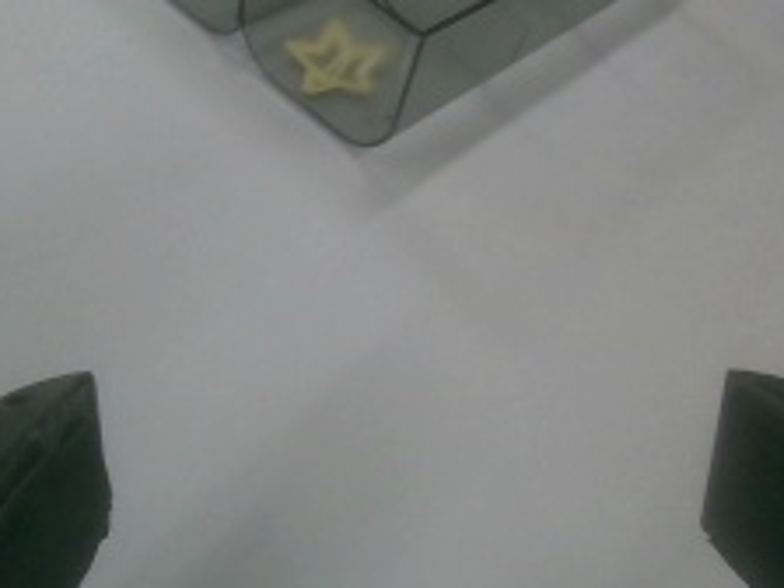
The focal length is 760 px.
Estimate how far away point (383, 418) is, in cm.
17.6
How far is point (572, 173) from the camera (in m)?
0.23
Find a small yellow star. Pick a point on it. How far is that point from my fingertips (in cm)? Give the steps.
Where the fingertips would meet: at (397, 414), depth ~ 11.4 cm
Small yellow star: at (341, 61), depth ~ 20.2 cm
Ahead = object depth - fingertip depth = 20.2 - 11.4 = 8.8 cm
Right of the fingertips ~ -0.7 cm
Down from the fingertips ~ -8.8 cm
Total distance = sqrt(ahead**2 + right**2 + down**2) = sqrt(8.8**2 + (-0.7)**2 + (-8.8)**2) = 12.5 cm
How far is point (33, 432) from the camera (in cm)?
7.6
